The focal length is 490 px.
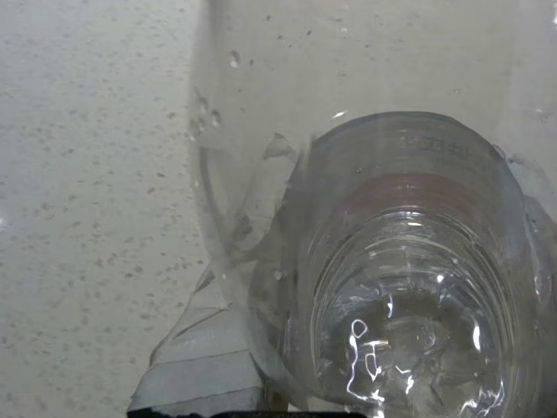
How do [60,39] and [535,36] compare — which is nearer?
[535,36]

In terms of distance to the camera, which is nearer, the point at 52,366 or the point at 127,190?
the point at 52,366

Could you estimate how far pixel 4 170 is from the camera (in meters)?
0.291

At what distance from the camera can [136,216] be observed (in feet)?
0.838

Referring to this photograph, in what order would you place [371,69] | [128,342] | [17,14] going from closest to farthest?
[128,342]
[371,69]
[17,14]

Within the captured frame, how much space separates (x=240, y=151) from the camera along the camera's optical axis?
0.814 feet

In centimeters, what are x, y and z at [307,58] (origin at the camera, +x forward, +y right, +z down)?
(26.8, 1.6, -8.2)

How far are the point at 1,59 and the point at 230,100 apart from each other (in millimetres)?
170

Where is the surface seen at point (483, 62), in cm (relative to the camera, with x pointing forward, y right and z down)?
(24.2, 10.6, -7.7)

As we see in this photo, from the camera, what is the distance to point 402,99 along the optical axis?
23.9cm

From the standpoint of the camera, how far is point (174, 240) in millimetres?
243

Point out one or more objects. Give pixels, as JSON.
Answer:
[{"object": "bottle", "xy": [421, 157]}]

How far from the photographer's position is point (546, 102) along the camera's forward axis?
22.0 cm

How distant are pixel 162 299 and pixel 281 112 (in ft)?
0.349

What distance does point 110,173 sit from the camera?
273mm

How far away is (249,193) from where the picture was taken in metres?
0.234

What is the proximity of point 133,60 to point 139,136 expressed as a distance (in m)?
0.061

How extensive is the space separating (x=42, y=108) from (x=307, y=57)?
6.20 inches
